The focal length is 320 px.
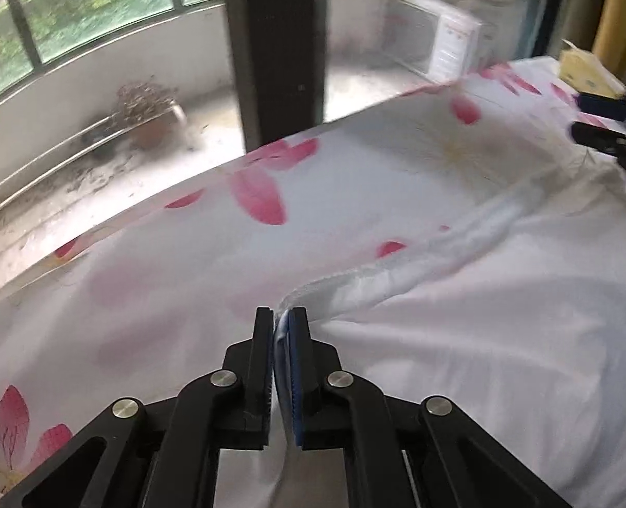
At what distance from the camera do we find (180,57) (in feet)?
3.912

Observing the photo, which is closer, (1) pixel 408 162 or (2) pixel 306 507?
(2) pixel 306 507

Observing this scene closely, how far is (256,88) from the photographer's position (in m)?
0.220

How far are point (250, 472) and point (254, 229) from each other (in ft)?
0.392

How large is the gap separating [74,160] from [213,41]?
901mm

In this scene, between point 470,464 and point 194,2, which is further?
point 194,2

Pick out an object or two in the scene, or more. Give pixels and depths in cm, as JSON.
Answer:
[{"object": "large thin white cloth garment", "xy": [517, 319], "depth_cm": 14.3}]

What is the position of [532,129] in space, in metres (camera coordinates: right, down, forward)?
(0.212, -0.112, 0.234)

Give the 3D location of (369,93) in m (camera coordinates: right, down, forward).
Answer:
(0.324, -0.865, 1.571)

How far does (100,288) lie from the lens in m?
0.142

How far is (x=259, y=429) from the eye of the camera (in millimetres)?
69

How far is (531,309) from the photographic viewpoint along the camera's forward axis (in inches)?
5.76

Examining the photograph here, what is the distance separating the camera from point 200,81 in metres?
1.354

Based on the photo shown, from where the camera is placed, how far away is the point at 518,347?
0.136 m

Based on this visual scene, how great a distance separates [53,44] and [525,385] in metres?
1.744

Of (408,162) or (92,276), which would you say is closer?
(92,276)

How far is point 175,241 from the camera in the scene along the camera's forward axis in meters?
0.161

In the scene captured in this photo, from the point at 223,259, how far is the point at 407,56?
6.763 feet
